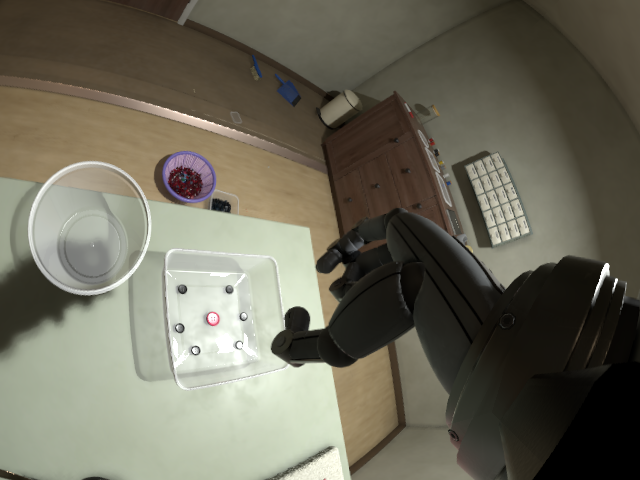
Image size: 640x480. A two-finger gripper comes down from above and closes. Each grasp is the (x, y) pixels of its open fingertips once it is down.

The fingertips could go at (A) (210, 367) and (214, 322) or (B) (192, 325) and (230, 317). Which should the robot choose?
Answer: B

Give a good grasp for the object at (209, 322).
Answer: [[209, 304], [214, 334]]

